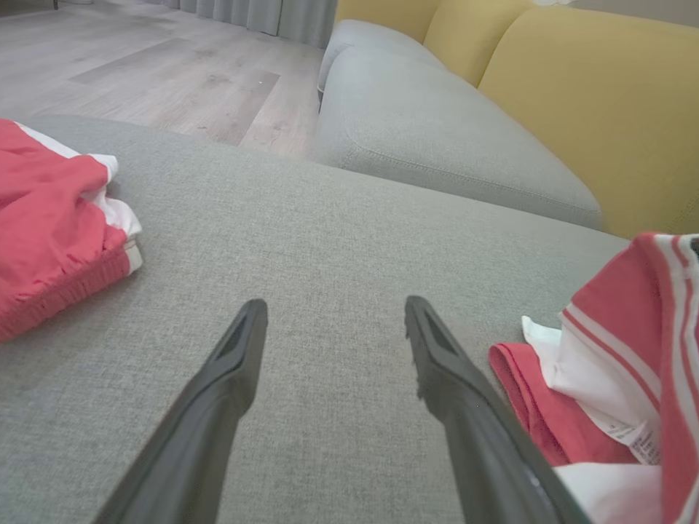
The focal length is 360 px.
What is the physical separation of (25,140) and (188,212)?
0.165m

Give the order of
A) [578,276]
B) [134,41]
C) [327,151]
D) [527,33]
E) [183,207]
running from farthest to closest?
1. [134,41]
2. [527,33]
3. [327,151]
4. [578,276]
5. [183,207]

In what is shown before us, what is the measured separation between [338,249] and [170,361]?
14.3cm

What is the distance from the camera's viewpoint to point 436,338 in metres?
0.088

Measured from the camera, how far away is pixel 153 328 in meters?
0.183

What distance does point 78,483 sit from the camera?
0.127 metres

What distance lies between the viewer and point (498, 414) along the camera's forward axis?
0.226 ft

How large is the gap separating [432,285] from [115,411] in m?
0.210

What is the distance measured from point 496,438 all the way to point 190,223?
24.7 cm

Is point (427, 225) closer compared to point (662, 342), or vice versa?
point (662, 342)

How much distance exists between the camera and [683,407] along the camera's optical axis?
14.0 cm

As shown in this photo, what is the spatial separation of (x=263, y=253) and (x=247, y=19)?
12.511 feet

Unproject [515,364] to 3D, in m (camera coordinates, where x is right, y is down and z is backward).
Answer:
(0.097, 0.060, -0.209)

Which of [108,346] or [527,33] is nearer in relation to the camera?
[108,346]

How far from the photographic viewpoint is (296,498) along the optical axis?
0.144 metres

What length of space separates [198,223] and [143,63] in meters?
1.990

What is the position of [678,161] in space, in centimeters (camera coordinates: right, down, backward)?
(58.8, -18.1, -64.3)

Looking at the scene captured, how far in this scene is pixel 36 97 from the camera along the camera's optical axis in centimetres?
117.9

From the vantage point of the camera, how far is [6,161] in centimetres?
24.7

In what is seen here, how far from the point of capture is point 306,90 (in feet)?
6.805

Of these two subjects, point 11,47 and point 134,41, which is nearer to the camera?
point 11,47

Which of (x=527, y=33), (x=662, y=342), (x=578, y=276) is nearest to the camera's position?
(x=662, y=342)

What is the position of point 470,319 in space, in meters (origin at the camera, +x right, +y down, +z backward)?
(0.083, 0.040, -0.249)
